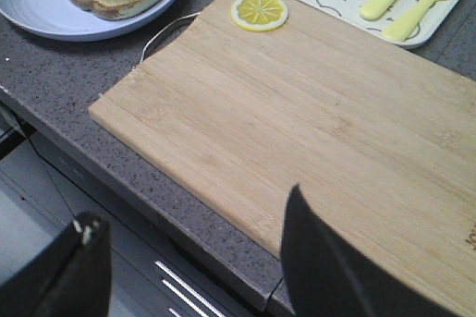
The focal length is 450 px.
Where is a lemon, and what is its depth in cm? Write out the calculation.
Pixel: (259, 12)
Edge pixels: (230, 12), (287, 12)
Span in the image = 287 - 230 = 57 px
Real span: about 5.8 cm
Depth = focal length * real span / span in the image = 450 * 5.8 / 57 = 45.8 cm
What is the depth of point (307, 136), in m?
0.381
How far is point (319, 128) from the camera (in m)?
0.385
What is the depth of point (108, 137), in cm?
40.3
